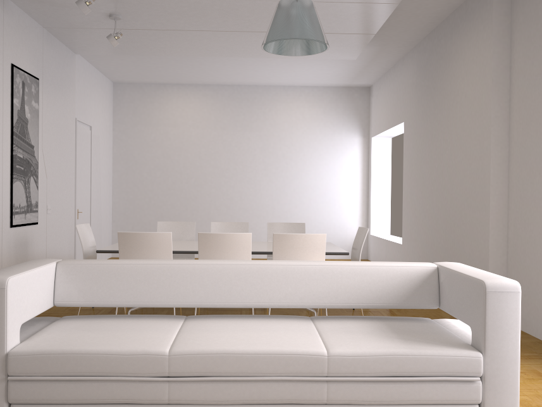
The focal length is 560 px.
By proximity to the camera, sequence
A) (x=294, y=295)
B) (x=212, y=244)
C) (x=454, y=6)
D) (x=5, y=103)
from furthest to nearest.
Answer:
(x=454, y=6), (x=5, y=103), (x=212, y=244), (x=294, y=295)

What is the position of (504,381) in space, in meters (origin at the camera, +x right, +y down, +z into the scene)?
(1.12, 0.85, 2.69)

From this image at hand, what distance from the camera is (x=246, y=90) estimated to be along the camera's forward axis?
1132 centimetres

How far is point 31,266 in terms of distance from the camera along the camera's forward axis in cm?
300

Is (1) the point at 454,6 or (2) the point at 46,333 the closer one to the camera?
(2) the point at 46,333

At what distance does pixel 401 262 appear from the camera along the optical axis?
3.38 m

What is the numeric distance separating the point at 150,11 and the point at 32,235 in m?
2.99

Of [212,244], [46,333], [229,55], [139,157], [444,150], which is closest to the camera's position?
[46,333]

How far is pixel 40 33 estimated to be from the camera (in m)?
6.86

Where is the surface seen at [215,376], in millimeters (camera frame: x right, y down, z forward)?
(-260, 814, 2642)

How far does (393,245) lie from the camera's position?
942 centimetres

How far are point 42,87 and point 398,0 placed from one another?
14.3 ft

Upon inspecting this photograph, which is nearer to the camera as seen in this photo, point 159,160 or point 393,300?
point 393,300

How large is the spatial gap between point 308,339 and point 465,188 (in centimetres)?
410

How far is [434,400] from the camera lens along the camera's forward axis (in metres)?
2.68

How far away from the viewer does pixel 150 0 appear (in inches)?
235

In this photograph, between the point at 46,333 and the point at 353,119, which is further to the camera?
the point at 353,119

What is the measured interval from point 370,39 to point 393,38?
2.35 feet

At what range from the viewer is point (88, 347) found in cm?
265

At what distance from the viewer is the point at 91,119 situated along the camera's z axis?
9.71 m

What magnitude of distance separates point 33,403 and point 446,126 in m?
5.76

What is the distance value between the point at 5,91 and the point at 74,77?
2409 mm

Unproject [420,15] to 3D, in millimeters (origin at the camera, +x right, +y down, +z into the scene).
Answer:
(1845, -2313, 6925)
